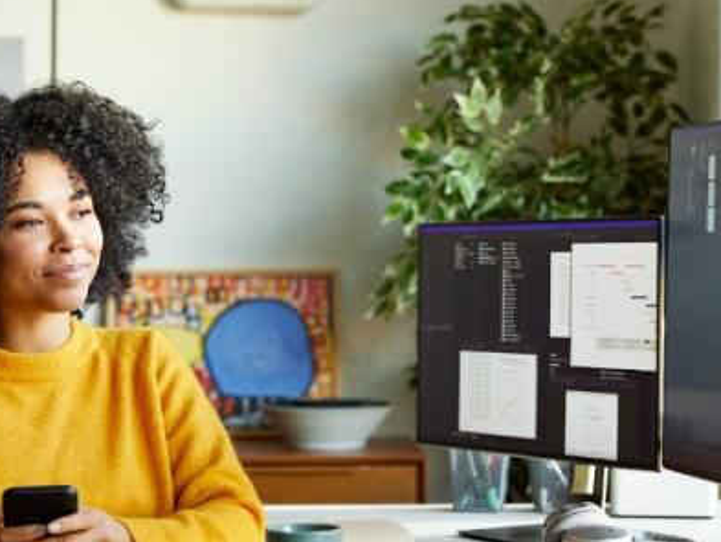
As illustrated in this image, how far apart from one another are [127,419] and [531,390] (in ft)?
1.80

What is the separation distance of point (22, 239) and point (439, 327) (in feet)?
2.05

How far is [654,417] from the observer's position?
2147 millimetres

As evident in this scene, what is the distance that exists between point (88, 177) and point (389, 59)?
1.82 metres

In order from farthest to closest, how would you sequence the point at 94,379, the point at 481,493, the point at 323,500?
the point at 323,500 > the point at 481,493 > the point at 94,379

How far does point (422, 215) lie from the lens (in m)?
3.57

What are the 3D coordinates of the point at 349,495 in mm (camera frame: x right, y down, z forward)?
(-23, 461, 3551)

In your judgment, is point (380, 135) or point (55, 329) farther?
point (380, 135)

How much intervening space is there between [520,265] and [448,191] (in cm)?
124

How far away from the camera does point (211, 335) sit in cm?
388

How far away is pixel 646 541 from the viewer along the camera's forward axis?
6.86ft

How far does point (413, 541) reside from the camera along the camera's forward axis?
7.33 feet

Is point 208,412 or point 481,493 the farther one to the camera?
point 481,493

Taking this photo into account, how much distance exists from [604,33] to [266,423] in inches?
44.4

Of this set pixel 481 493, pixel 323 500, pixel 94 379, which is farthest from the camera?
pixel 323 500

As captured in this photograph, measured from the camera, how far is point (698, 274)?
79.7 inches

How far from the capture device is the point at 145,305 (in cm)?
388

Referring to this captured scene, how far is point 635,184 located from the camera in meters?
3.69

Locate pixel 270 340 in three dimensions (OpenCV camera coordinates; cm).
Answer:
(-20, 16, 389)

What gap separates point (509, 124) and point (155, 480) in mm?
1995

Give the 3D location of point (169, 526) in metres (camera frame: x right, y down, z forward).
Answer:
(-0.21, 0.29, 1.92)

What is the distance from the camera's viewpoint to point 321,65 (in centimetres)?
394
